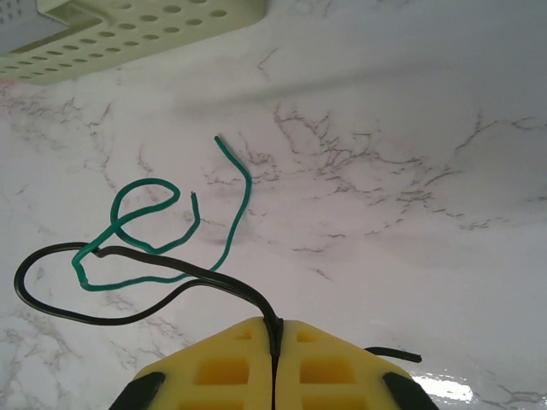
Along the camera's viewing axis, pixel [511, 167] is 13 cm out.
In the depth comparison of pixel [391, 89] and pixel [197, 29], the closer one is pixel [391, 89].
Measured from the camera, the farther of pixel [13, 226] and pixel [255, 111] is pixel [13, 226].
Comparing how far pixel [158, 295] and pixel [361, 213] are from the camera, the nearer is pixel [361, 213].
